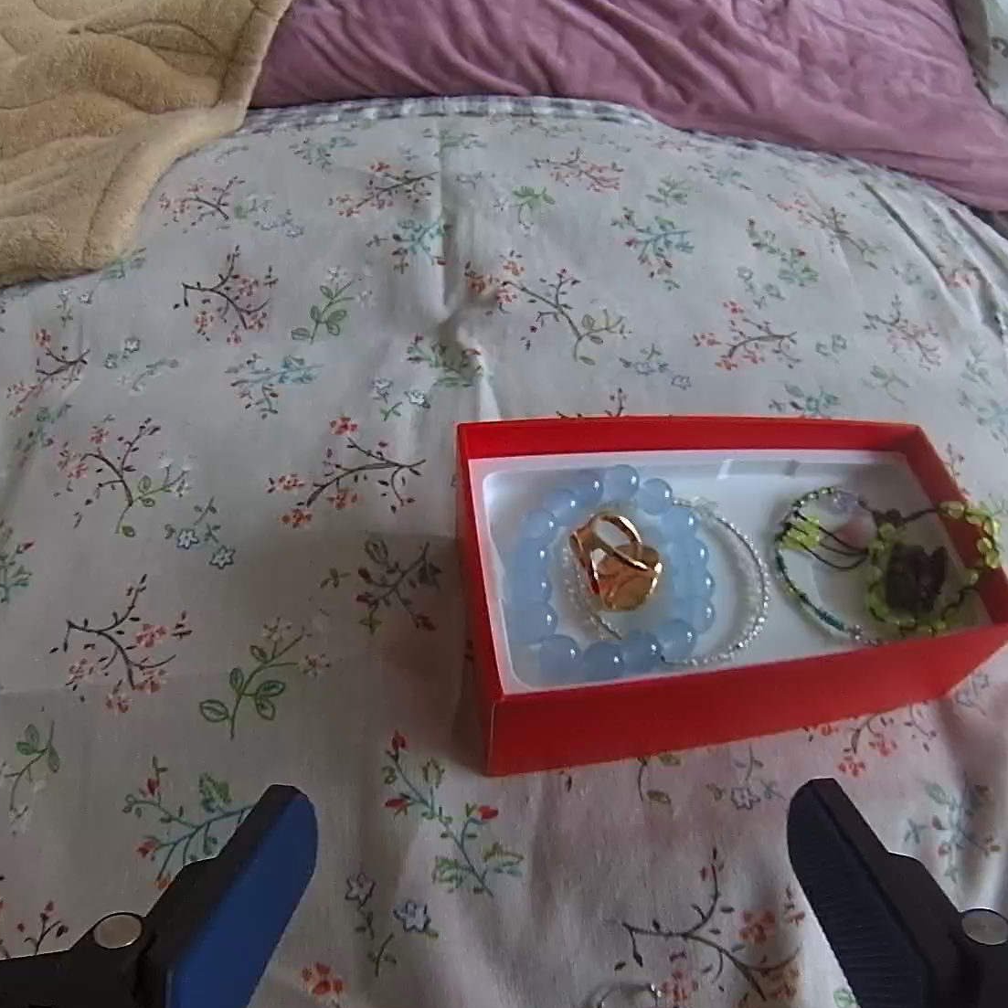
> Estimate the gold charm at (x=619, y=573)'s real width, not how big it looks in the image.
2.0 cm.
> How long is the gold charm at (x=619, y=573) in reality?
3.0 cm.
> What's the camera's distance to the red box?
17.6 cm.
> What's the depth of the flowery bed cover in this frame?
22.0 cm.
